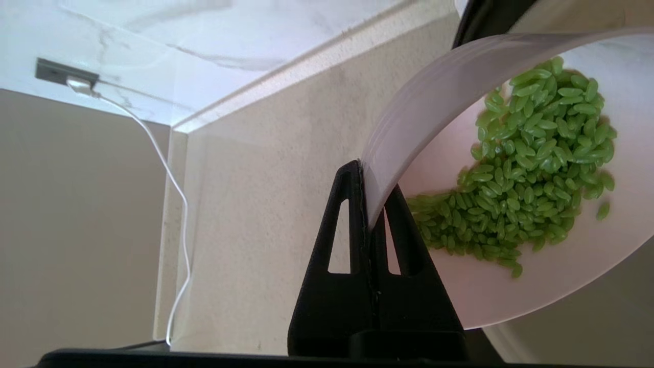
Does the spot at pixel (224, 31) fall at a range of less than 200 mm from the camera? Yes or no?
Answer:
No
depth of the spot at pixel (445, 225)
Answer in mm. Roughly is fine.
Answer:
About 166 mm
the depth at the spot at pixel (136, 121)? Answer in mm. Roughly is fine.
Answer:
About 840 mm
